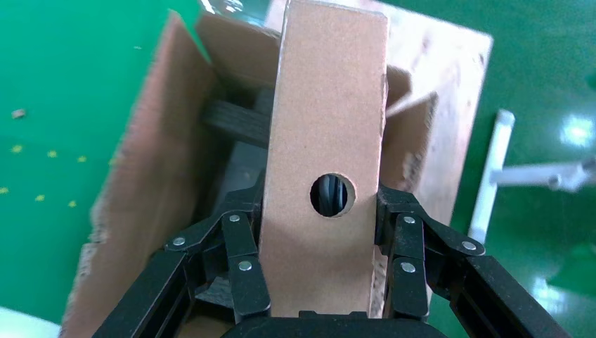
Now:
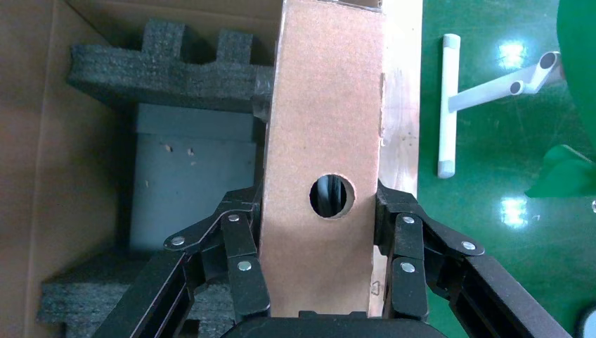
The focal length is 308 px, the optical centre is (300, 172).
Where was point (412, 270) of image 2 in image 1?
on the gripper
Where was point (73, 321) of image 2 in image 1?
hidden
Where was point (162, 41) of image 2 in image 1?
[268, 105]
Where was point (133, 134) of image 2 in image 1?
[226, 161]
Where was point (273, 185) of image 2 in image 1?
moved
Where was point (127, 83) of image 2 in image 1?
[237, 131]
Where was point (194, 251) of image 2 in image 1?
on the gripper
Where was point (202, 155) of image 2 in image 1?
hidden
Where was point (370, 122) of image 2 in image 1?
moved
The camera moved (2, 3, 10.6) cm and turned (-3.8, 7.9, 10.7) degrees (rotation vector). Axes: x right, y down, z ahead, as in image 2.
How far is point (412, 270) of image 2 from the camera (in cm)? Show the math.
In image 1: it moves with the camera, so can't triangulate
Depth ≈ 9.0 cm
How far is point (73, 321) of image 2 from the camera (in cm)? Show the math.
In image 1: hidden, so can't triangulate
Depth ≈ 32.9 cm
